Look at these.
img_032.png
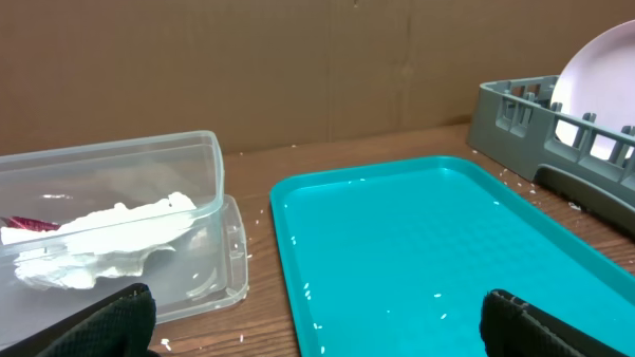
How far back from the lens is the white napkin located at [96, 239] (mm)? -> around 269 mm
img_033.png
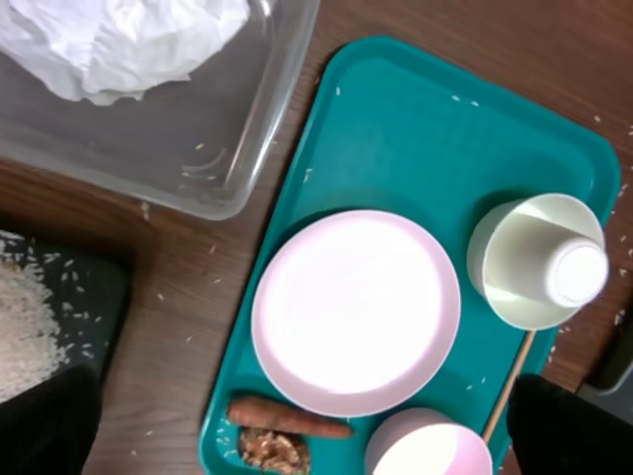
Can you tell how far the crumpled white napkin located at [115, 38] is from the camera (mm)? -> around 271 mm
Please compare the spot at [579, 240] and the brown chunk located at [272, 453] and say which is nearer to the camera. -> the spot at [579, 240]
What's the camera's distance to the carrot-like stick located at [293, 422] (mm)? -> around 373 mm
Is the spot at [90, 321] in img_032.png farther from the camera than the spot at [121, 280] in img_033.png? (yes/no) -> no
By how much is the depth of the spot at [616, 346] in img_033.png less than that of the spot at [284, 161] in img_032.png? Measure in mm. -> 121 mm
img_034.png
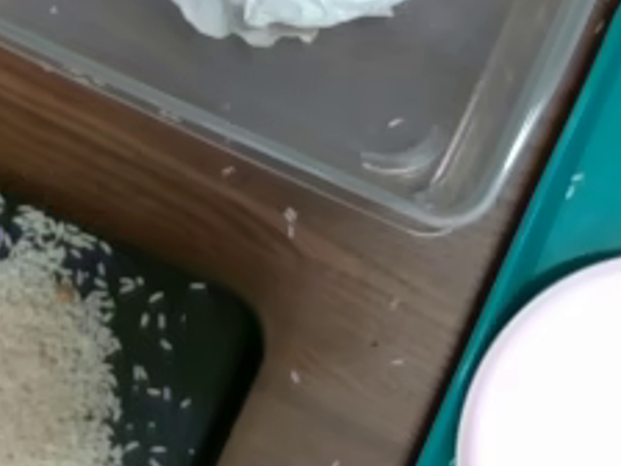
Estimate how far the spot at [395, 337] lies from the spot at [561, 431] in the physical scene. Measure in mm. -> around 87 mm
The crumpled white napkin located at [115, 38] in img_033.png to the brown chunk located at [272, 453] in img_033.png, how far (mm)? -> around 348 mm
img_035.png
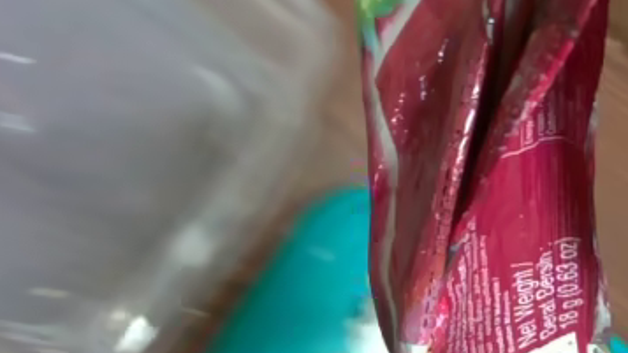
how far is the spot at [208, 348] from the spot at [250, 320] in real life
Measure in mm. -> around 23 mm
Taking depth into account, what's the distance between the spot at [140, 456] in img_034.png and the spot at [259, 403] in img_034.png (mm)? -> around 60 mm
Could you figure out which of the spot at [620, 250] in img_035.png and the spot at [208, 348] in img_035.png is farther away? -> the spot at [620, 250] in img_035.png
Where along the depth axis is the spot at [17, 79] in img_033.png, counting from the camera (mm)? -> around 303 mm
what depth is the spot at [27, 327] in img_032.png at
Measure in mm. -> around 294 mm
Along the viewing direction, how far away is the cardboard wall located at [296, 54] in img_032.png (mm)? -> around 558 mm
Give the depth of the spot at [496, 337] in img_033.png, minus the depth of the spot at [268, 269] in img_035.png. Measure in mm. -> 133 mm
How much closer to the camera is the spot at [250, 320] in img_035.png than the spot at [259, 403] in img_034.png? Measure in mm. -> 144 mm
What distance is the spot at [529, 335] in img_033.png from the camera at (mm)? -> around 432 mm
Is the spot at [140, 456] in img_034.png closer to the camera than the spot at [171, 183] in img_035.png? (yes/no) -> no
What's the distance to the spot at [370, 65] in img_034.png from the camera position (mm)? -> around 421 mm
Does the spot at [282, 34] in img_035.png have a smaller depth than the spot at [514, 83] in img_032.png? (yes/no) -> yes
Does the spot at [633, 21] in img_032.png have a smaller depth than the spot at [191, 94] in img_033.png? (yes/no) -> no
